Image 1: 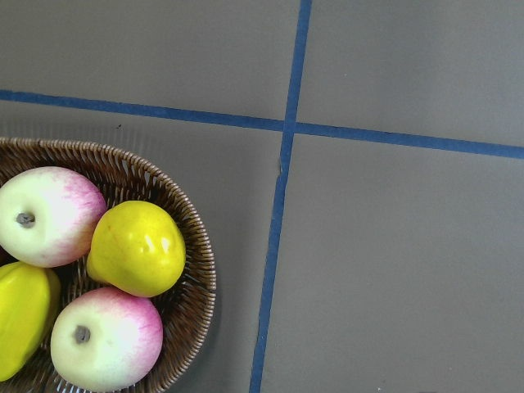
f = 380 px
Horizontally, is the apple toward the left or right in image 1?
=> left
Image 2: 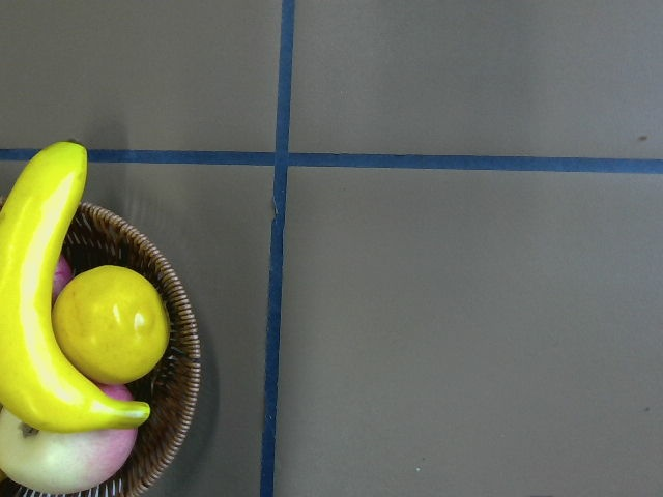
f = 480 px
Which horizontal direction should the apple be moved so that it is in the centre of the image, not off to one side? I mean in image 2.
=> right
